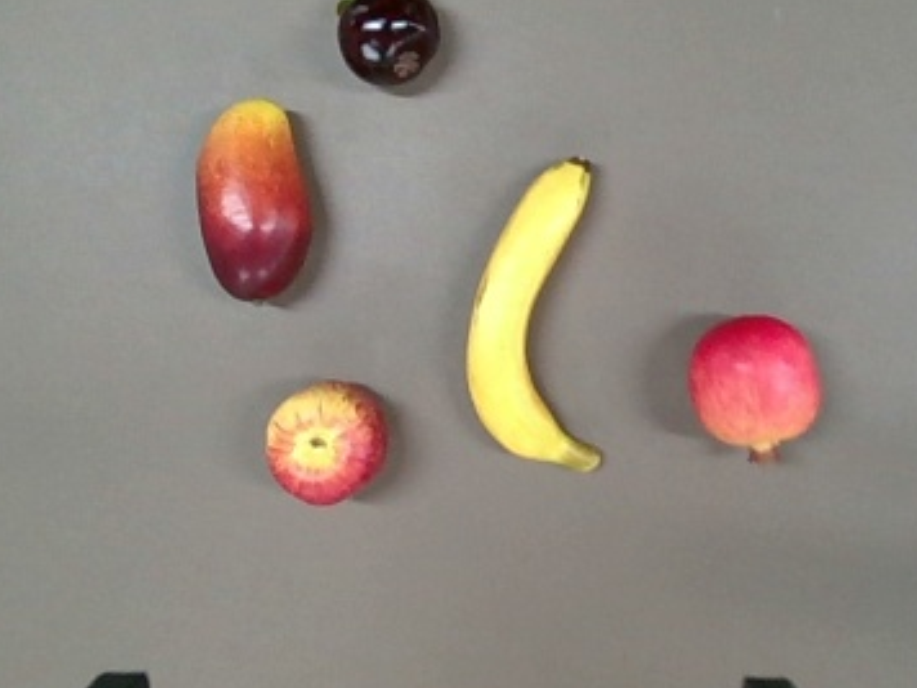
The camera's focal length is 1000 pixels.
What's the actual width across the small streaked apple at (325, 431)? 0.071 m
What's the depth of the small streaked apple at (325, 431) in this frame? 0.586 m
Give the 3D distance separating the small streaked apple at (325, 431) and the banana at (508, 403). 0.110 m
